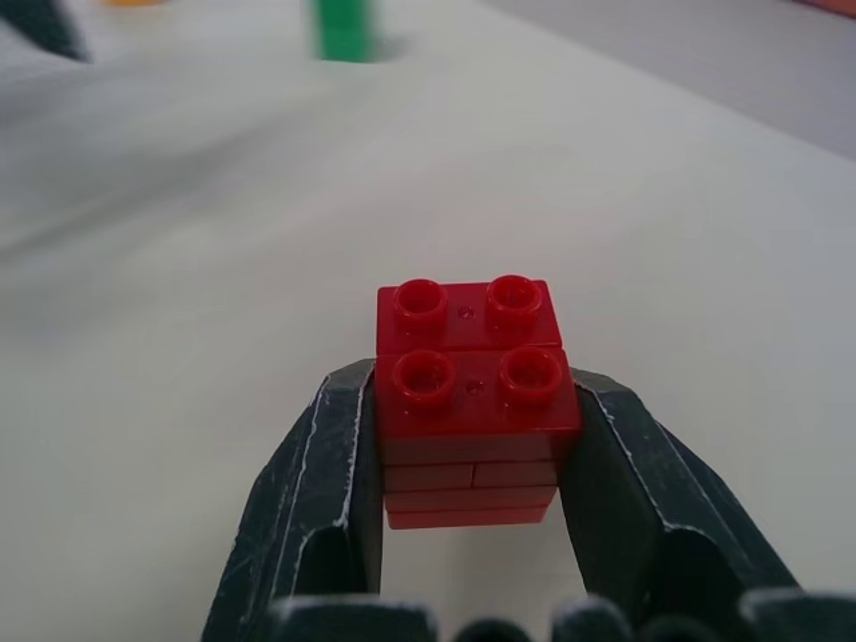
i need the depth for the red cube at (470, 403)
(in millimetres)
roughly 77 millimetres

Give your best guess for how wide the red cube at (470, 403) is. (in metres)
roughly 0.029 metres

